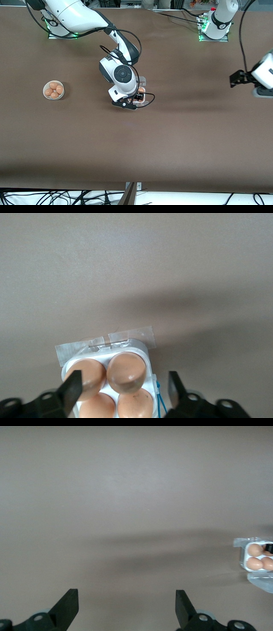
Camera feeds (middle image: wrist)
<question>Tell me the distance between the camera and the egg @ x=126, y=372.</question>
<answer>Around 17.0 centimetres</answer>
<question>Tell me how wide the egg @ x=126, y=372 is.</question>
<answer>Around 4.2 centimetres</answer>
